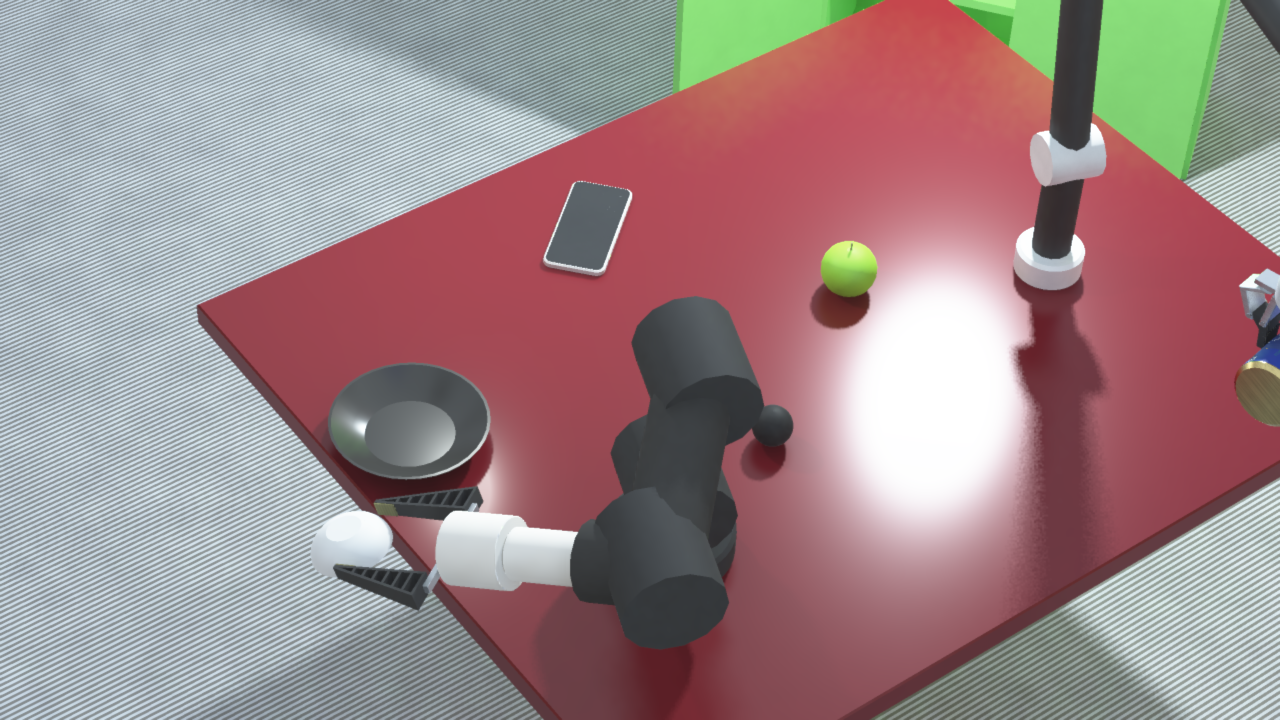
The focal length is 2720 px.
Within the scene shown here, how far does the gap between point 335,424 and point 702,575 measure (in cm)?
55.7

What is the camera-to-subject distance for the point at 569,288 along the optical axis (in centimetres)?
293.9

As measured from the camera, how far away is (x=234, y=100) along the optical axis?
411.8cm

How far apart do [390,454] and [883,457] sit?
501 millimetres

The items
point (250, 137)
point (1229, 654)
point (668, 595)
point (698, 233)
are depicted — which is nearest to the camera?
point (668, 595)

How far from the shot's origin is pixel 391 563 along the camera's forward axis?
11.390 feet

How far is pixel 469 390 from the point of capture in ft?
9.169

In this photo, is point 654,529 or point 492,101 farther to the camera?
point 492,101

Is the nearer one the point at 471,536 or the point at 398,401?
the point at 471,536

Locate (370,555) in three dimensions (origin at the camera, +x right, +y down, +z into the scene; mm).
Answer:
(-250, 182, 2531)

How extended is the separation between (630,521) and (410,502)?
0.883ft

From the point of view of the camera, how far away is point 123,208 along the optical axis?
3937 millimetres

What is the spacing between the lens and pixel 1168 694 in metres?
3.358

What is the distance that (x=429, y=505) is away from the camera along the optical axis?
8.355ft

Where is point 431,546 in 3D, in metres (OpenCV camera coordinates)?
(-0.204, 0.183, 2.670)

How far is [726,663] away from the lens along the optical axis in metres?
2.577

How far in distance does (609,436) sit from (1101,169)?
0.591m
